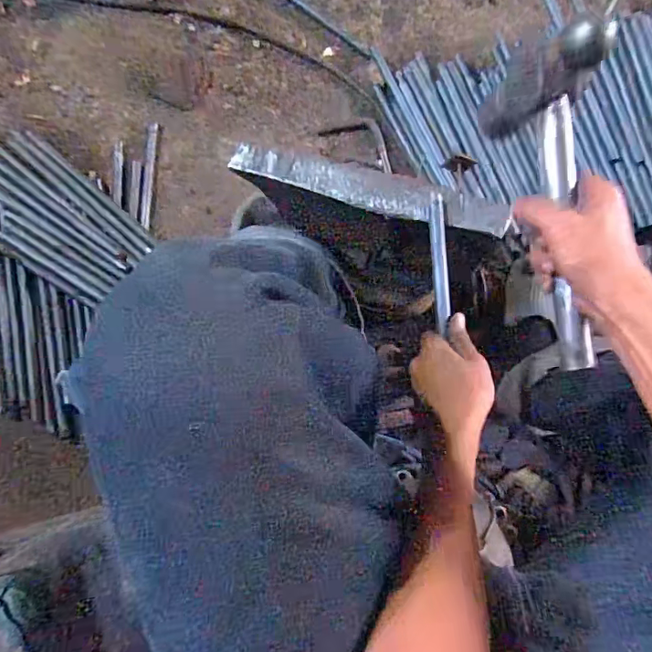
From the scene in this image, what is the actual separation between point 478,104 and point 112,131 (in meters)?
0.642

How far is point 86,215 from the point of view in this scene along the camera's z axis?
0.889 metres

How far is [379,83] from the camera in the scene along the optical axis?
930 millimetres

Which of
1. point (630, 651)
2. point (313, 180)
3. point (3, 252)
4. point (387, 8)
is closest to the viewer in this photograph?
point (313, 180)

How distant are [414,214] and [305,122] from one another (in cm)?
48.8

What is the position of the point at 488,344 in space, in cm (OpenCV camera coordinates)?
(29.4, 3.3, 89.7)

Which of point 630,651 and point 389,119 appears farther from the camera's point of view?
point 389,119

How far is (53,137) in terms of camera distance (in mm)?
928

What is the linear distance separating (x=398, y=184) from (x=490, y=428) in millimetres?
522

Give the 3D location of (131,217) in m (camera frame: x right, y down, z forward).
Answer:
(-0.317, -0.181, 0.888)

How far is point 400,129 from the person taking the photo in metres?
0.913

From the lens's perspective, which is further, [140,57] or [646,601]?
[140,57]

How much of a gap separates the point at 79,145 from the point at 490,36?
763mm

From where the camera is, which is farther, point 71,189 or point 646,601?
point 71,189

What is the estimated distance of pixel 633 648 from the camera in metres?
0.682

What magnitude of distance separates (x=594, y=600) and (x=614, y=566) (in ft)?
0.195

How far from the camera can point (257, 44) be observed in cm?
94.9

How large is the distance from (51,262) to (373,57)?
658 millimetres

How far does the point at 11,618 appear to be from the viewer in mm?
494

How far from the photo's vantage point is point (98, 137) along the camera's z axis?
3.043 feet

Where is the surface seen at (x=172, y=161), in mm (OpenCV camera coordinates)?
(-258, -283, 906)

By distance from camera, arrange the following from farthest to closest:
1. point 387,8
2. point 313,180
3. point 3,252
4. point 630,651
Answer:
1. point 387,8
2. point 3,252
3. point 630,651
4. point 313,180

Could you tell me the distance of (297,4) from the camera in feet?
3.142
